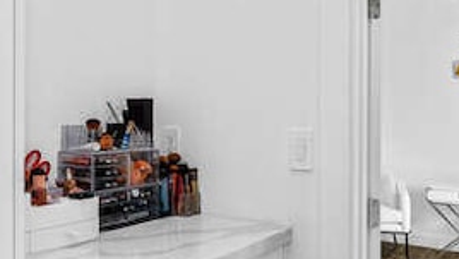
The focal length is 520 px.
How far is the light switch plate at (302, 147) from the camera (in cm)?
158.8
